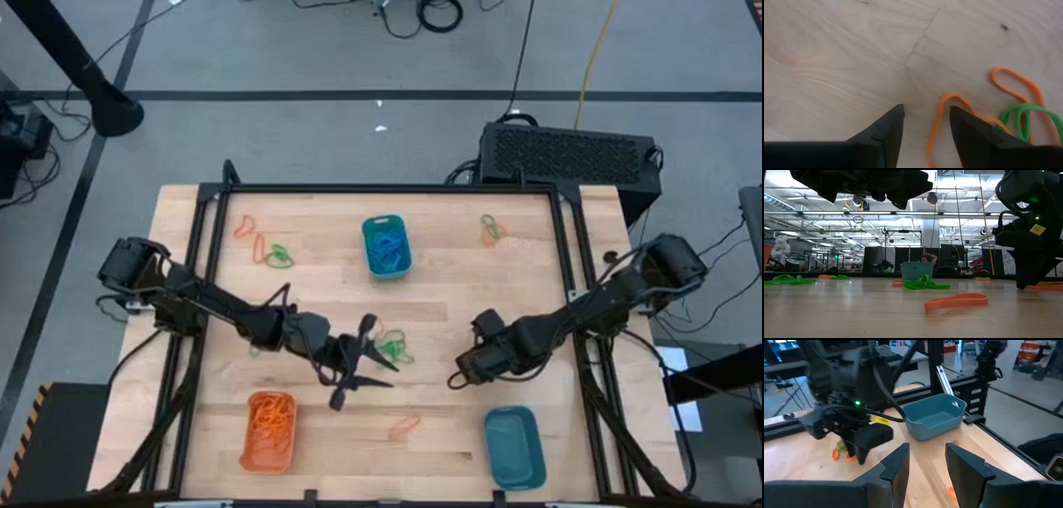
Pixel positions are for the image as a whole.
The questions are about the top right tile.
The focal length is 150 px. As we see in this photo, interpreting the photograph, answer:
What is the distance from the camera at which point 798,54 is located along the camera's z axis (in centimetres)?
10.4

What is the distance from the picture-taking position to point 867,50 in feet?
0.337

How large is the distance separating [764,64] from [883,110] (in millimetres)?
89

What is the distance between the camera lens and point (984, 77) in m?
0.102

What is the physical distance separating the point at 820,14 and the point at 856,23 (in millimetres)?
25

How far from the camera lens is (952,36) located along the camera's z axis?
101mm

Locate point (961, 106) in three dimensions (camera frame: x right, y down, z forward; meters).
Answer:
(0.032, 0.015, 0.104)

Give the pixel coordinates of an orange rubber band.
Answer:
[939,115]

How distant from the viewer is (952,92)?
0.339ft

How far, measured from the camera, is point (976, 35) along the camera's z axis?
10.1cm

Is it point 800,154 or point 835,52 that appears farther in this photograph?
point 835,52

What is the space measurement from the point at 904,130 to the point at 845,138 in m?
0.042

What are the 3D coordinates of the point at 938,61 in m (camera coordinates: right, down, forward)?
(0.016, -0.015, 0.102)

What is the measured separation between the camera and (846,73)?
0.104 metres

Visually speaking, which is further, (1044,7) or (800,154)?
(1044,7)

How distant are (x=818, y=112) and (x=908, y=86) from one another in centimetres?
6.6

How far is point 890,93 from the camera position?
10.4cm
